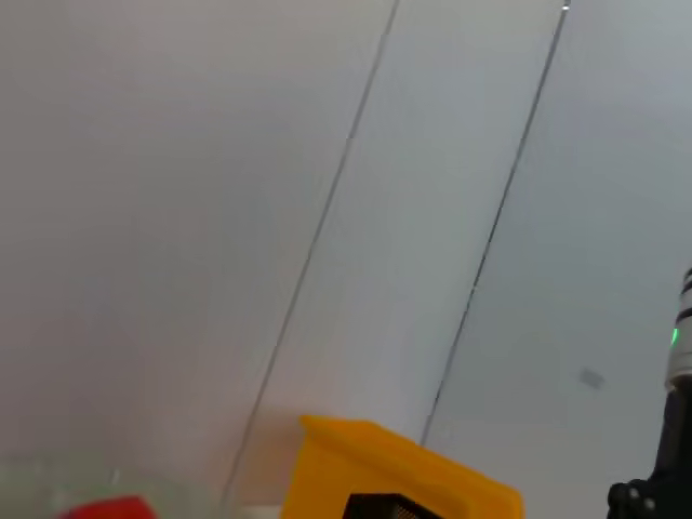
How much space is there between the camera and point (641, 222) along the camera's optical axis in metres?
0.881

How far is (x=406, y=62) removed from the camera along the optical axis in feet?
2.703

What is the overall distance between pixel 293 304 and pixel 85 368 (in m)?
0.285

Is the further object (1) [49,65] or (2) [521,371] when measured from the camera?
(2) [521,371]

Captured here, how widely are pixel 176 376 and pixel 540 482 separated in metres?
0.516

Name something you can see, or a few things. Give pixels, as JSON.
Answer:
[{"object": "trash can", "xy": [400, 476]}]

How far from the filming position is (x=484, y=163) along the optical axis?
1004 mm

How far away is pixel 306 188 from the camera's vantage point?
29.34 inches

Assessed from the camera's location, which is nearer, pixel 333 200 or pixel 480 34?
pixel 333 200

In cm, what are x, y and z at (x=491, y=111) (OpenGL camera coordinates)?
(22.9, 22.7, -99.6)

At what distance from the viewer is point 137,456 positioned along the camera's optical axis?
61.1 centimetres

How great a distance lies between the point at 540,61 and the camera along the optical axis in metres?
1.041

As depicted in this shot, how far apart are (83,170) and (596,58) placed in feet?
2.443

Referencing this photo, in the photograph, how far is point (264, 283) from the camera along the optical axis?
0.717 meters

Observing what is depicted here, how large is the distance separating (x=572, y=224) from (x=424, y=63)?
30.1cm

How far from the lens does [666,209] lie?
0.873m

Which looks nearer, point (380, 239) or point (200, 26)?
point (200, 26)

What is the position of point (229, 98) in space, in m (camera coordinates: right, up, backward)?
(-0.101, 0.151, -0.608)
